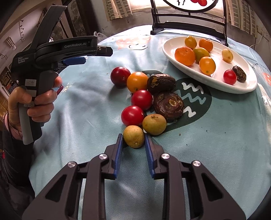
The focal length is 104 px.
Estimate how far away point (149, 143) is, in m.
0.099
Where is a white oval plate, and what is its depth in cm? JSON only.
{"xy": [218, 84], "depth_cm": 11.2}
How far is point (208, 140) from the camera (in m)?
0.103
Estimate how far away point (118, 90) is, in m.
0.195
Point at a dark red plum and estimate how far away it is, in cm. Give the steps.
Location: (120, 75)
Edges: (115, 86), (123, 67)
Size in the image = sqrt((123 - 115)^2 + (86 - 67)^2) = 21 px
Real size: about 3.9 cm
Distance = focal length * real size / size in the image = 104 * 3.9 / 21 = 19.3 cm
